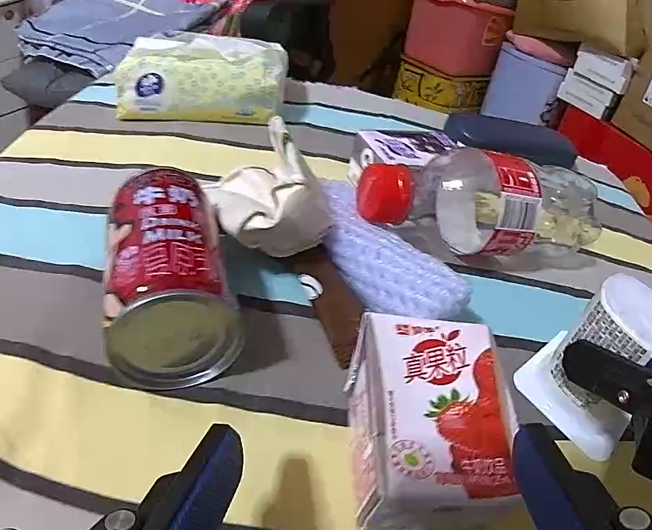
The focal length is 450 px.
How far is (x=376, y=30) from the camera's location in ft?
3.24

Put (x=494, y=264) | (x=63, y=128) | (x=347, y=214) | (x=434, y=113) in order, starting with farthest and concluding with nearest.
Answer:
(x=434, y=113), (x=63, y=128), (x=494, y=264), (x=347, y=214)

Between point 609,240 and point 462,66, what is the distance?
2.603 ft

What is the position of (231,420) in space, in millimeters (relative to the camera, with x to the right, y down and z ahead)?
(-35, 55, 152)

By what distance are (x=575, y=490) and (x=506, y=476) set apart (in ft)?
0.15

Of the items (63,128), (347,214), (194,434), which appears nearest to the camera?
(194,434)

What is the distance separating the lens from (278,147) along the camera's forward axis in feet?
0.69

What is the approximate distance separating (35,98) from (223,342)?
25.95 inches

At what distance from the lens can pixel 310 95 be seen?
40.0 cm

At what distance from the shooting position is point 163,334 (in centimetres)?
14.2

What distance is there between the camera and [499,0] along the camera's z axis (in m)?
0.83

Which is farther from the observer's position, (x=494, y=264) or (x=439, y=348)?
(x=494, y=264)

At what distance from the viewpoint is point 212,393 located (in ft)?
0.52

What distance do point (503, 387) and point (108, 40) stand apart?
69.5 centimetres

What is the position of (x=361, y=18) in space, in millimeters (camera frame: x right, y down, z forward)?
(67, -587, 937)

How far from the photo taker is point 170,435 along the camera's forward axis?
5.59 inches

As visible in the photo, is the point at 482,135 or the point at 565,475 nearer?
the point at 565,475

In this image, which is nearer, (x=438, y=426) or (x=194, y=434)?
(x=438, y=426)

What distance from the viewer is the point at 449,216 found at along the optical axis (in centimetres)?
21.2

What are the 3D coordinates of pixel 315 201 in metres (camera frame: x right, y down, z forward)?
(-0.005, -0.028, 0.193)

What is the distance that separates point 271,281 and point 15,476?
142 mm

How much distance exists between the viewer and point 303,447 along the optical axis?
0.15m

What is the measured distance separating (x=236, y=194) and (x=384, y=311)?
0.279 ft
